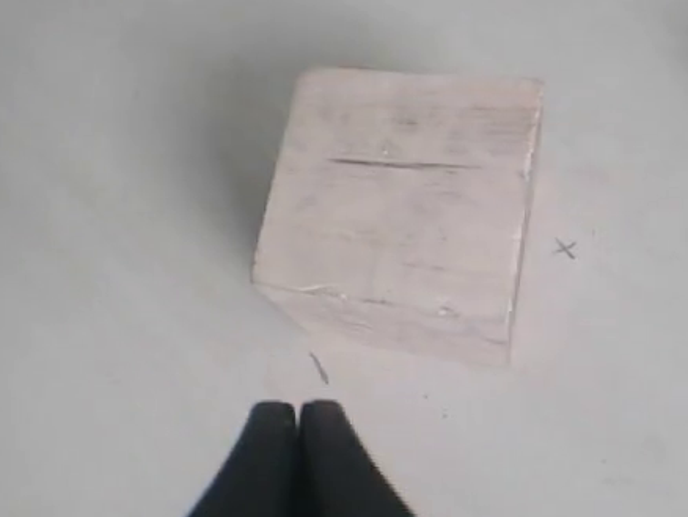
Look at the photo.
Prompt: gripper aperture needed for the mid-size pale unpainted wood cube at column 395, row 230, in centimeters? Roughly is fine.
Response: 8 centimeters.

